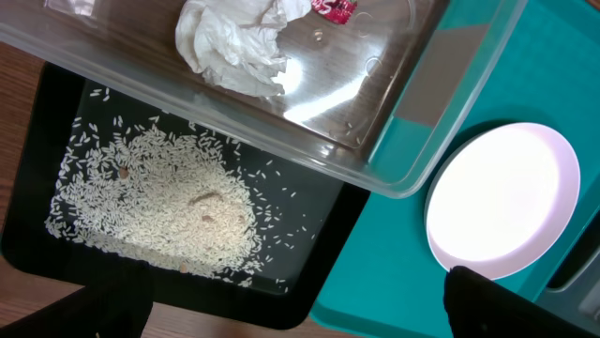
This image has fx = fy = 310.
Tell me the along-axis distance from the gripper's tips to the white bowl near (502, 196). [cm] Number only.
23.0
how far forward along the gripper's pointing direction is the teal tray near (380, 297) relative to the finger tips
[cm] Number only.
19.1
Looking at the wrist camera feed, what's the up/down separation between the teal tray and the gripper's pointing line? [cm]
22.7 down
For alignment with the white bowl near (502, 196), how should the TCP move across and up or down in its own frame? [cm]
23.3 right, then 10.9 down
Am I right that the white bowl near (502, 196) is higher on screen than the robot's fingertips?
yes
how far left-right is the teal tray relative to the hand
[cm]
9.5 right
